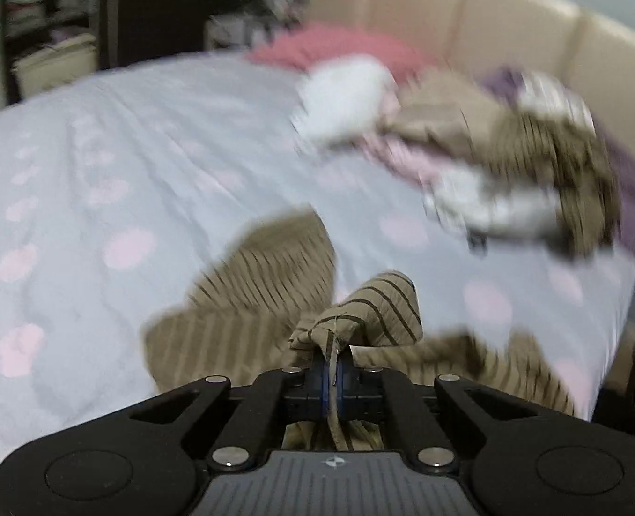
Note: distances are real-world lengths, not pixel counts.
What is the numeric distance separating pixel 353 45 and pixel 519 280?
1030 millimetres

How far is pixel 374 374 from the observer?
0.333ft

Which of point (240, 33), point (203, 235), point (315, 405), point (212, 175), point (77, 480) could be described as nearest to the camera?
point (77, 480)

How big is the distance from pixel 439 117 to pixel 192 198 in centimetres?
41.4

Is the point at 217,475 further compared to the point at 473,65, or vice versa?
the point at 473,65

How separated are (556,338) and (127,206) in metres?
0.577

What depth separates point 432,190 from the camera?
1.754 feet

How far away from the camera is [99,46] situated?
63.13 inches

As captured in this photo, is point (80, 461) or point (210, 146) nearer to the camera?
point (80, 461)

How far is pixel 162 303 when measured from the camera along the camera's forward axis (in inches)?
12.52

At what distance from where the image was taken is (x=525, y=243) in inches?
18.24

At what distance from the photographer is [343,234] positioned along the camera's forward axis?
16.89 inches

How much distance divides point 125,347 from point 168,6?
237.4 cm

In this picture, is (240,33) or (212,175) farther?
(240,33)

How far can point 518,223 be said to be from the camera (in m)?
0.459

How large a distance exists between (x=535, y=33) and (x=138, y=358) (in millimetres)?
1327

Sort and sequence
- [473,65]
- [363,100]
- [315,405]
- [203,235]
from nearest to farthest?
[315,405], [203,235], [363,100], [473,65]

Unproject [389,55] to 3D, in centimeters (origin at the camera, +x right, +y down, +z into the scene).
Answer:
(22.5, -65.9, 98.0)

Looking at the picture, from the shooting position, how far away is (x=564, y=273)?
1.379 ft

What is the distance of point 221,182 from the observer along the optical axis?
493 mm

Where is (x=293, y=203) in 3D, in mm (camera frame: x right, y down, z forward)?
(-32, -73, 468)

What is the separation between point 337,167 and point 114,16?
214.9cm

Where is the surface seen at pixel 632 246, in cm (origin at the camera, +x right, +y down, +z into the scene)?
(67.9, -3.4, 52.5)
